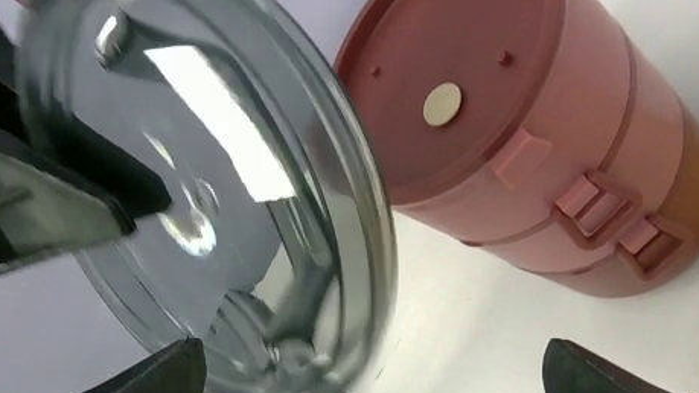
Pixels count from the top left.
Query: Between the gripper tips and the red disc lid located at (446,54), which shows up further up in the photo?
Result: In the photo, the red disc lid located at (446,54) appears further up.
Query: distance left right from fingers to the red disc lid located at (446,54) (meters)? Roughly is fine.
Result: The TCP must translate sideways to align with the red disc lid located at (446,54), by 0.03 m to the right.
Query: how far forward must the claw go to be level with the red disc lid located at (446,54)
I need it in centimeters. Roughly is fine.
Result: The remaining forward travel before the fingers are even with the red disc lid located at (446,54) is 19 cm.
